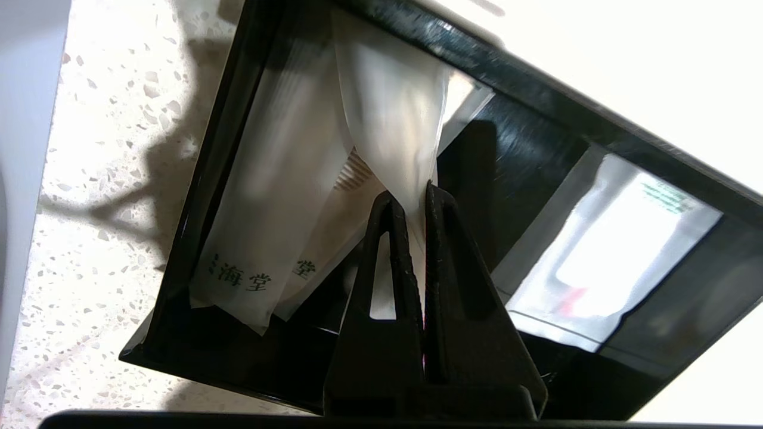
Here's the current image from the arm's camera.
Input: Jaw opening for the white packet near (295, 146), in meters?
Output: 0.04m.
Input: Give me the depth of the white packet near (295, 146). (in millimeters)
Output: 136mm.
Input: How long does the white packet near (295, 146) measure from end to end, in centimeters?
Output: 11cm.
